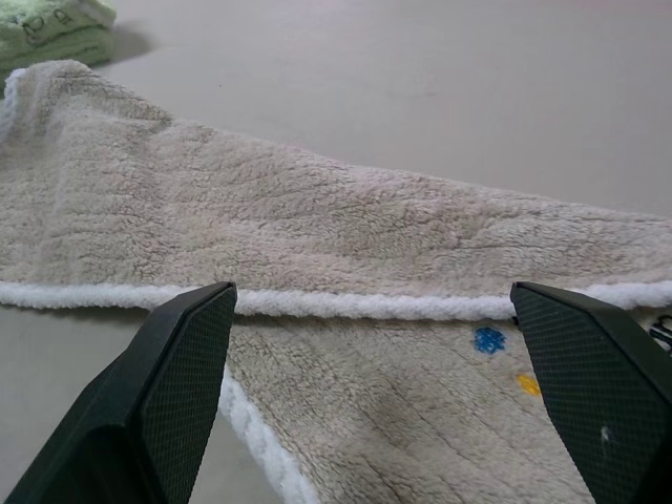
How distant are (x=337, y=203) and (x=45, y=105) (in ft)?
0.56

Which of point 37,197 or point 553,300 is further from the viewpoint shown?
point 37,197

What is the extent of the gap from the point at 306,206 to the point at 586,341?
0.12 meters

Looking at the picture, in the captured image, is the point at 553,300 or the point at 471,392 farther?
the point at 471,392

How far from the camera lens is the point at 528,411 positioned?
0.403 ft

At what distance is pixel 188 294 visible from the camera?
0.09m

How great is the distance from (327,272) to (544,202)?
0.295 feet

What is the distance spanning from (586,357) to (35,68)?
10.98 inches

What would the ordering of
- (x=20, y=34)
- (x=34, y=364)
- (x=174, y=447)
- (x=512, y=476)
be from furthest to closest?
(x=20, y=34) → (x=34, y=364) → (x=512, y=476) → (x=174, y=447)

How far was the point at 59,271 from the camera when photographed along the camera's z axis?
0.17 metres

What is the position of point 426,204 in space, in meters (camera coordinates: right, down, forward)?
(0.038, -0.019, 0.163)

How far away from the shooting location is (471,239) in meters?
0.15

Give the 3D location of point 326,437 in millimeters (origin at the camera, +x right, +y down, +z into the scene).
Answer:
(-1, 55, 124)

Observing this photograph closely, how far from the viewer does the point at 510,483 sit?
0.362 feet

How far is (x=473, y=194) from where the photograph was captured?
0.542 ft

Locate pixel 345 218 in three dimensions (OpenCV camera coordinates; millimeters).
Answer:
(6, -13, 167)

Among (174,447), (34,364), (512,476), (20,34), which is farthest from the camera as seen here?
(20,34)

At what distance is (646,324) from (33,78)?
297 mm

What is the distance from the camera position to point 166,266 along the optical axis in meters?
0.16

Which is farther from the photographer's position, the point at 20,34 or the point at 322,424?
the point at 20,34

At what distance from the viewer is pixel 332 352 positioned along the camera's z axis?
14.1 cm

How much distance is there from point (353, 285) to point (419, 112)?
141 mm

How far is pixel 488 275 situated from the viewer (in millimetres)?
148
